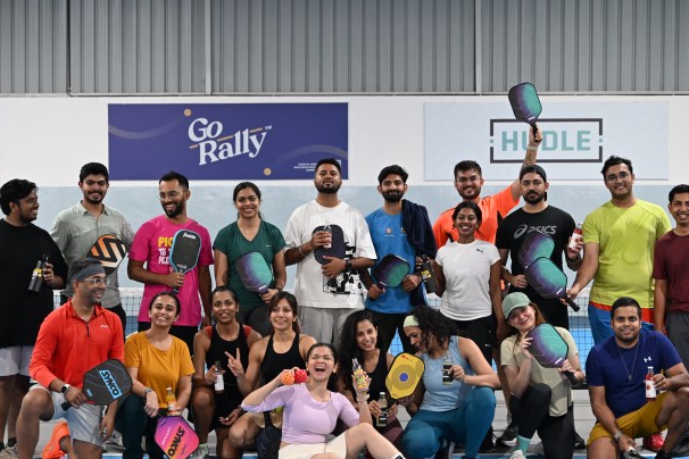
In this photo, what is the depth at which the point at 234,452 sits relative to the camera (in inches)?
258

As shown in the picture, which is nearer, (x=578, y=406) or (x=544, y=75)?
(x=578, y=406)

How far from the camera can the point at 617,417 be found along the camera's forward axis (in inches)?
255

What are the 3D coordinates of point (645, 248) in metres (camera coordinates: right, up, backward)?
(2.27, -0.14, -7.15)

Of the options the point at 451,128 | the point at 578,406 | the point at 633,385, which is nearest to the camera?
the point at 633,385

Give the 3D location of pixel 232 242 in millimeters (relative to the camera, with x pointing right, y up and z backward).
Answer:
(-843, -99, -7156)

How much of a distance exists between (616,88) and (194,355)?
431 inches

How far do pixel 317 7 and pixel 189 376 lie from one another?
10403 millimetres

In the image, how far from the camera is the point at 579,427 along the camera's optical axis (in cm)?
778

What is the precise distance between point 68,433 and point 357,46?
1049cm

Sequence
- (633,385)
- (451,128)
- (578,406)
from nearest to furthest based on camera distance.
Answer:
(633,385), (578,406), (451,128)

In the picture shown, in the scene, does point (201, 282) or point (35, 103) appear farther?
point (35, 103)

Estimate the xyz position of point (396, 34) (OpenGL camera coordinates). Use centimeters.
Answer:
(86, 322, -1579)

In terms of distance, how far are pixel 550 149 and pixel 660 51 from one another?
2568mm

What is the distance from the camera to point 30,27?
16.0 m

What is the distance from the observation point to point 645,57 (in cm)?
1570

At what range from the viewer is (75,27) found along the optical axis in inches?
628

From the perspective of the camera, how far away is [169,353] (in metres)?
6.60

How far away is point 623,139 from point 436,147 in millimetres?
3002

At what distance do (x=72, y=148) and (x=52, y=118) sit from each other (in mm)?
590

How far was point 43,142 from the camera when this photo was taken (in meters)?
15.6

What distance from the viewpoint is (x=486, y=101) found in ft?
50.3

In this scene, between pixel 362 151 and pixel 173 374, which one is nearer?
pixel 173 374
